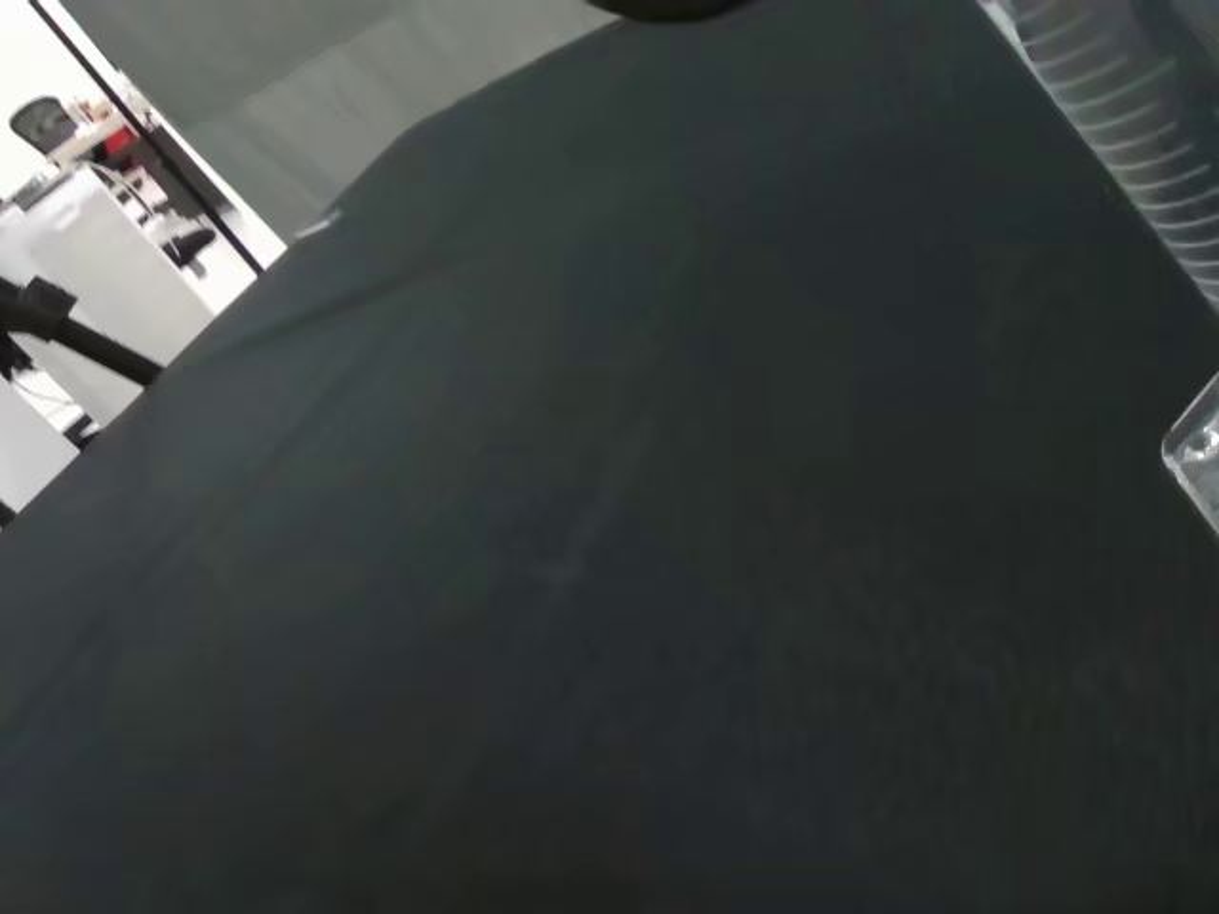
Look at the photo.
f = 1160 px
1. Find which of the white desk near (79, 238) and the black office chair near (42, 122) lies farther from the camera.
black office chair
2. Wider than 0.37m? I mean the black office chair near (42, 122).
No
